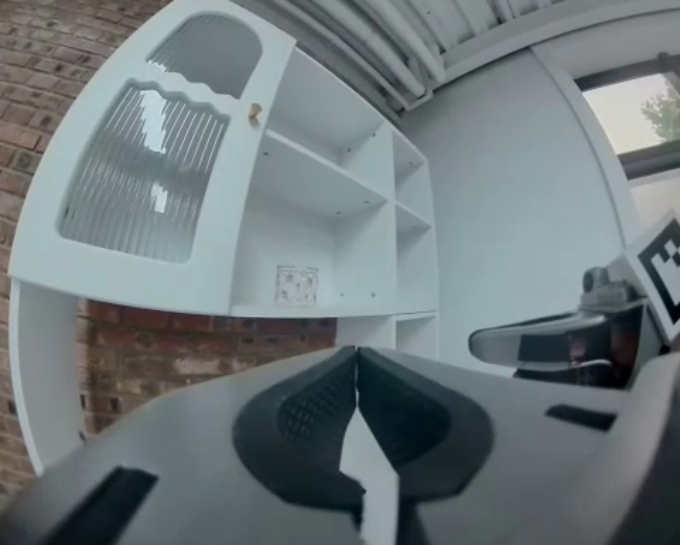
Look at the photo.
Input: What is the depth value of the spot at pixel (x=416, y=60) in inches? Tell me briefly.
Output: Around 38.7 in.
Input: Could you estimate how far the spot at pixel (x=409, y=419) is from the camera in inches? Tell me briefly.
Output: Somewhere near 2.8 in.
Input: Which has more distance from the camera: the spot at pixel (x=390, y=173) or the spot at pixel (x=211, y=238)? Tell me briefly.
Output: Looks like the spot at pixel (x=390, y=173).
